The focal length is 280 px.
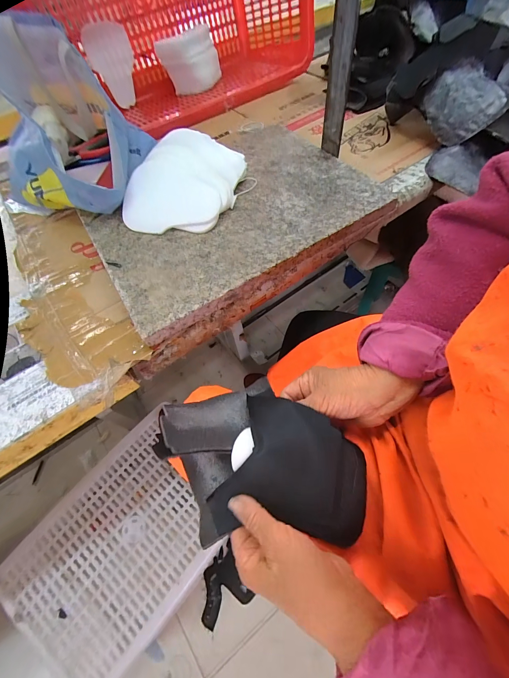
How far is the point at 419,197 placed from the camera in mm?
467

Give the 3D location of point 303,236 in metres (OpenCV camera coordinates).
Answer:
(0.064, -0.135, 0.369)

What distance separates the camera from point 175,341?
347mm

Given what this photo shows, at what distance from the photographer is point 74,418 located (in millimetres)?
317

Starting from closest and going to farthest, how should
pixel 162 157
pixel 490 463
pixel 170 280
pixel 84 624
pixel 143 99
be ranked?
pixel 490 463
pixel 170 280
pixel 162 157
pixel 84 624
pixel 143 99

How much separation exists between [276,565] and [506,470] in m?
0.162

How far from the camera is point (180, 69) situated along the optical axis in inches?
26.32

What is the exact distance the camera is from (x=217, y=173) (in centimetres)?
40.8

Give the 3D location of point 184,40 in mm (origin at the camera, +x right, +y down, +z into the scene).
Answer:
(-167, -717, 673)

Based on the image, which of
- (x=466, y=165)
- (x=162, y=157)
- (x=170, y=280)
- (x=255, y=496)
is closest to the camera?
(x=255, y=496)

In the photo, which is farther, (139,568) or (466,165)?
(139,568)

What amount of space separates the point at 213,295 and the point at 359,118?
1.741 feet

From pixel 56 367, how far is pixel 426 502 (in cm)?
40.7

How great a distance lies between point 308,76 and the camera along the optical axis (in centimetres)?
69.9

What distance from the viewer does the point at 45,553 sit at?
0.593m

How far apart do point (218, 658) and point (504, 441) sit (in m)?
0.926

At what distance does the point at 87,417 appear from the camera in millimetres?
325

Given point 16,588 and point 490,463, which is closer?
point 490,463

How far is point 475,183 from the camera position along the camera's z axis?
0.444m

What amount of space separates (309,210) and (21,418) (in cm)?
42.8

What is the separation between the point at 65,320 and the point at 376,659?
1.370 ft

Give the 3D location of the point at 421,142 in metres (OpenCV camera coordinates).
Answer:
(0.300, -0.353, 0.505)

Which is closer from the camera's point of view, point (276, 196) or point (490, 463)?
point (490, 463)
